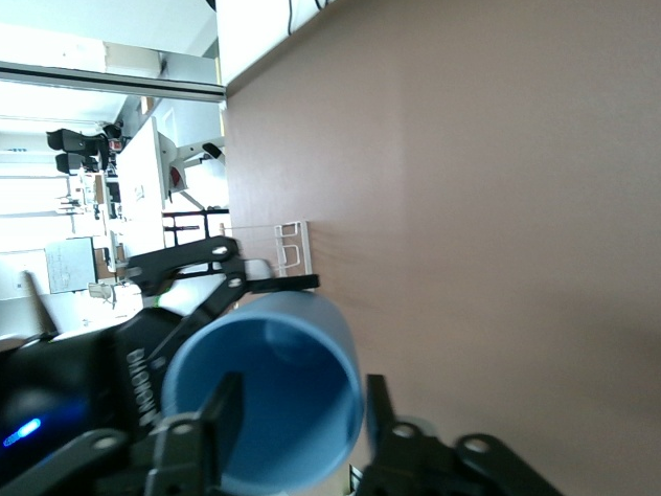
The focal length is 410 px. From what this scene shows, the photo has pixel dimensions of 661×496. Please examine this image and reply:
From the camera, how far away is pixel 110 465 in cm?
10.2

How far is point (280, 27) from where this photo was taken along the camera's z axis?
90.2 centimetres

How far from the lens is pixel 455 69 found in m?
0.539

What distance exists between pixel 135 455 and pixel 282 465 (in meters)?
0.067

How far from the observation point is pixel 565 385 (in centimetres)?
46.5

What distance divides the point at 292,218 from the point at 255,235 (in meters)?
0.228

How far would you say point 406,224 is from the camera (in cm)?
65.1

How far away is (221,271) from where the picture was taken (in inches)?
6.73

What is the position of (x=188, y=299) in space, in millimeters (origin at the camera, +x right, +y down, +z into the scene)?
(-63, 23, 180)

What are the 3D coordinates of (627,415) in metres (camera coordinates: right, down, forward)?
(0.308, 0.175, 0.415)

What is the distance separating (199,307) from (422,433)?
0.105m

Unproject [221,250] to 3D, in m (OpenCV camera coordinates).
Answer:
(-0.046, 0.001, 0.172)

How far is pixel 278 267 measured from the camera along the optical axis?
1.036 m

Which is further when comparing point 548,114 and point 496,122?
point 496,122

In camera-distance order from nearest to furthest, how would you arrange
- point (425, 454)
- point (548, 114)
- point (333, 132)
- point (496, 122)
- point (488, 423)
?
point (425, 454) < point (548, 114) < point (496, 122) < point (488, 423) < point (333, 132)

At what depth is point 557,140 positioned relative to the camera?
1.448 feet

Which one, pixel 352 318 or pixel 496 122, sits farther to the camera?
pixel 352 318

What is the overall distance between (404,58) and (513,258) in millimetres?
342

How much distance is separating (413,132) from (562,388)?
397 millimetres

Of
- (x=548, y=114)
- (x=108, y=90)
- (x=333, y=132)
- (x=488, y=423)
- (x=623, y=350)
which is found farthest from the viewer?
(x=108, y=90)

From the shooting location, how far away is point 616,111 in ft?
1.289

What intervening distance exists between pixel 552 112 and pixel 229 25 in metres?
0.995

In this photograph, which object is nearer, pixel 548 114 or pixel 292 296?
pixel 292 296
